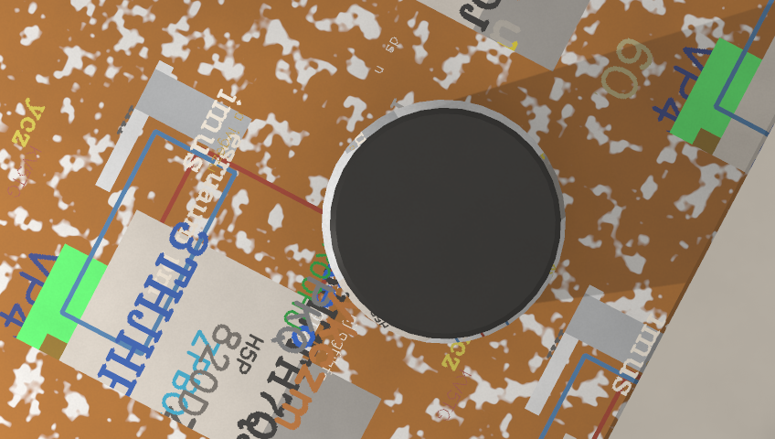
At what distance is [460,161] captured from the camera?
58.1cm

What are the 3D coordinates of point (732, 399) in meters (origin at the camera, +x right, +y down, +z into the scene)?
(0.305, 0.159, 1.573)

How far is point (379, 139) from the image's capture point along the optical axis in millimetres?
581

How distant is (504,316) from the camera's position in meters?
0.582

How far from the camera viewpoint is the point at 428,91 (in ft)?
2.327

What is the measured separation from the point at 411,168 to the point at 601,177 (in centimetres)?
15.1

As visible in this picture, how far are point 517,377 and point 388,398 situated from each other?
0.052 metres

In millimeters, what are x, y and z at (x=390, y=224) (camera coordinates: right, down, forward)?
(1, 2, 581)

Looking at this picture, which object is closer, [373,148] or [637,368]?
[373,148]

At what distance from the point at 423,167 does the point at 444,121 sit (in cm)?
1.7

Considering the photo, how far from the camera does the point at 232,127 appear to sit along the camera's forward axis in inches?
27.94

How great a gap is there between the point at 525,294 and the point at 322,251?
0.486ft

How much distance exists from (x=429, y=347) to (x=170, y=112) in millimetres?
140

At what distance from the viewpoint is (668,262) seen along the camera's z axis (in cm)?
71.1

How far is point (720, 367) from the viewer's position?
157.2 cm

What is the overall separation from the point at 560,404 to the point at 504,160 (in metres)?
0.165

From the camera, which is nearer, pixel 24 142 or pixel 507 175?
pixel 507 175

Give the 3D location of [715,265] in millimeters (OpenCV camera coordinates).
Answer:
(289, 41, 1569)

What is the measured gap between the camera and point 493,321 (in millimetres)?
582

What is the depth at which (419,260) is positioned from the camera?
0.582 meters
